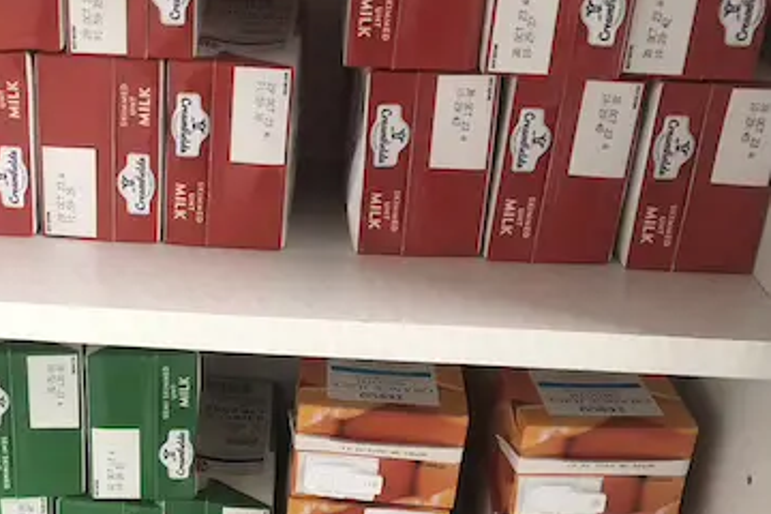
Prompt: How far does the camera sit from pixel [701, 91]?
Response: approximately 992 millimetres

Prompt: What distance is the orange box at [590, 446] from the camera at?
Response: approximately 1065 millimetres

Prompt: What's the camera's distance to the red milk carton at [234, 127]?
Response: approximately 1016 millimetres

